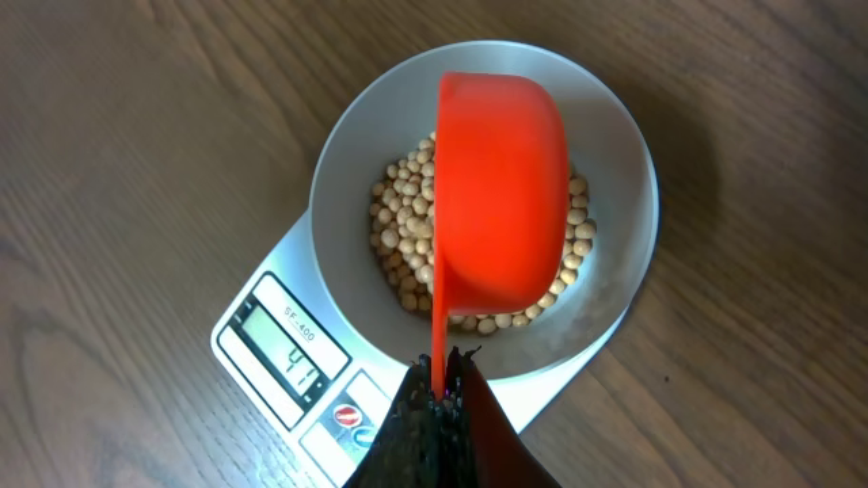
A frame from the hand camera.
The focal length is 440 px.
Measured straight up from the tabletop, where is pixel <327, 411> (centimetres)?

It's 1.8 centimetres up.

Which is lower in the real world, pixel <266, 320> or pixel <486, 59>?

It's pixel <266, 320>.

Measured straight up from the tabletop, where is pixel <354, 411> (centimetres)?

Its height is 1.9 centimetres.

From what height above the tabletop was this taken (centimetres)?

The camera is at 23.2 centimetres.

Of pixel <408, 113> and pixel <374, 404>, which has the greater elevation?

Pixel <408, 113> is higher.

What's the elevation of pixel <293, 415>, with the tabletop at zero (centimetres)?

Its height is 1.6 centimetres.

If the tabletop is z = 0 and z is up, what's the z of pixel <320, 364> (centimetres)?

It's 2.0 centimetres up.

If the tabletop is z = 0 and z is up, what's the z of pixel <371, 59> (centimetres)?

It's 0.0 centimetres up.

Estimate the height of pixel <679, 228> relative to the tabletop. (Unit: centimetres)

Its height is 0.0 centimetres.

